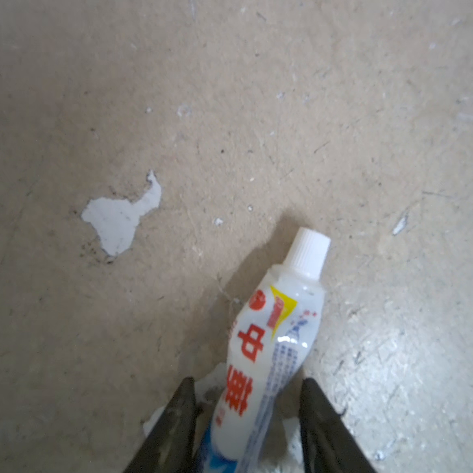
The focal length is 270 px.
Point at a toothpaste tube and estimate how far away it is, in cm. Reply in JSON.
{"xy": [271, 338], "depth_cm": 8.1}
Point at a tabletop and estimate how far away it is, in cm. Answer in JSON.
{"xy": [409, 127], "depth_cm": 9.8}
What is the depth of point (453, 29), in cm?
9.8
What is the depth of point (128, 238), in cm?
9.9
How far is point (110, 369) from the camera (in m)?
0.10
